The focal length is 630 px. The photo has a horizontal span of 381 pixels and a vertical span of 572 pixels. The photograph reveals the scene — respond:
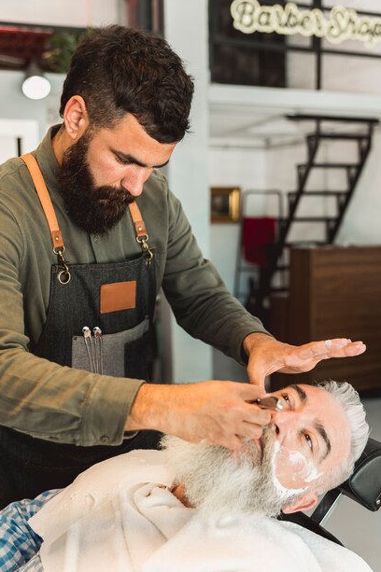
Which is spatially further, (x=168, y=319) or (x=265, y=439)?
(x=168, y=319)

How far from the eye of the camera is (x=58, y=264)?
68.0 inches

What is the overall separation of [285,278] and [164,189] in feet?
23.2

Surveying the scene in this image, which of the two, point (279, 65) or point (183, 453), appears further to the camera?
point (279, 65)

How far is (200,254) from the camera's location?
2118 millimetres

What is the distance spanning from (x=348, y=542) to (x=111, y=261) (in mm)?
2347

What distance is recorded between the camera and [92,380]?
122 cm

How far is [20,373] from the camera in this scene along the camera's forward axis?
1255mm

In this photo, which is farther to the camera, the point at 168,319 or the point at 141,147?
the point at 168,319

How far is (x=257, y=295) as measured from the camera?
783 cm

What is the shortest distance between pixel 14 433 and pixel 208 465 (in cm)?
60

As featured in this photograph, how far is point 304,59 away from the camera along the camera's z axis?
803cm

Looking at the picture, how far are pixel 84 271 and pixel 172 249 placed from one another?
38 cm

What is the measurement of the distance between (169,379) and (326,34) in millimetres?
3304

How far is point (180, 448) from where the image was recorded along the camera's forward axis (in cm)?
176

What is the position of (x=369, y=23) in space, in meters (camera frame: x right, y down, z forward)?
(1.61, -2.36, 5.66)

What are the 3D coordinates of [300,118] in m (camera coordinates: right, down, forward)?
(1.07, -1.63, 6.11)

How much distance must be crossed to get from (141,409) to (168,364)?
148 inches

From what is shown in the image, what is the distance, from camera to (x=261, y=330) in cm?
185

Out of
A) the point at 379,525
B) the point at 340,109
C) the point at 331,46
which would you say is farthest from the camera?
the point at 331,46

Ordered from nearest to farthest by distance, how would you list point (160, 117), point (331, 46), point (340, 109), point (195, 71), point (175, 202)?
point (160, 117) < point (175, 202) < point (195, 71) < point (340, 109) < point (331, 46)

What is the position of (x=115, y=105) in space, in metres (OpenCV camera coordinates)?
(-0.18, -0.43, 1.52)

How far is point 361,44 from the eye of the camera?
6762mm
